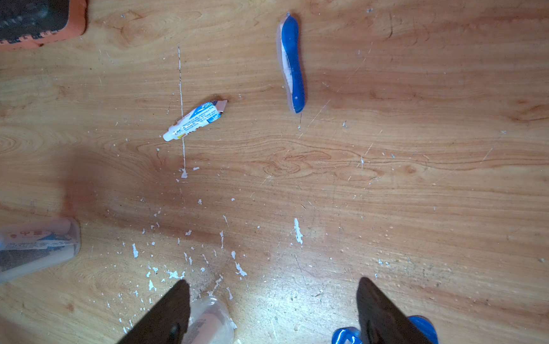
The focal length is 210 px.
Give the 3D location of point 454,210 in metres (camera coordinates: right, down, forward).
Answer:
(0.175, 0.034, 0.208)

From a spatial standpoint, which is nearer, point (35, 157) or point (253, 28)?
point (253, 28)

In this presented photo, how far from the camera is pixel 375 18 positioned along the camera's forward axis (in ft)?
0.757

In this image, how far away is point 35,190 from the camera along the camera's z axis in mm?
398

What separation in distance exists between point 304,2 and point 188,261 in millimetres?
345

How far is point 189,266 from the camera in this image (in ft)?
0.973

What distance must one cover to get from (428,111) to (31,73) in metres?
0.664

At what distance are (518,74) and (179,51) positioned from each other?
38.7cm

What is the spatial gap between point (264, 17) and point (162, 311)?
0.983 feet

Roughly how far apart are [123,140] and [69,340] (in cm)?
33.3

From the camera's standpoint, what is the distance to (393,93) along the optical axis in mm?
225

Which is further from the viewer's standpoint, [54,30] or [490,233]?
[54,30]

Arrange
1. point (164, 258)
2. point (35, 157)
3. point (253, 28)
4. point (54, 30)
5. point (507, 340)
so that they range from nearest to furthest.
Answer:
1. point (507, 340)
2. point (253, 28)
3. point (164, 258)
4. point (54, 30)
5. point (35, 157)

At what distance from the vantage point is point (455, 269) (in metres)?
0.208

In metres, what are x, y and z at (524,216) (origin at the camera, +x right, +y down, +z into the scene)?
(0.226, 0.038, 0.193)

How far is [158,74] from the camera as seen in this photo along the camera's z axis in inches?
12.44

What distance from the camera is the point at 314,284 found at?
247mm

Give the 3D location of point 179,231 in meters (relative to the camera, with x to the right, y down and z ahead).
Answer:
(-0.135, 0.078, 0.302)

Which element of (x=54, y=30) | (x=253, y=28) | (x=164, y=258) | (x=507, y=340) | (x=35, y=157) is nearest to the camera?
(x=507, y=340)

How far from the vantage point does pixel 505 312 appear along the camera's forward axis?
0.197 meters

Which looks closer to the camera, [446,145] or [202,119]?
[446,145]

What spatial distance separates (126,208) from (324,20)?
14.58 inches

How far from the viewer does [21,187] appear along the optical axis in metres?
0.411
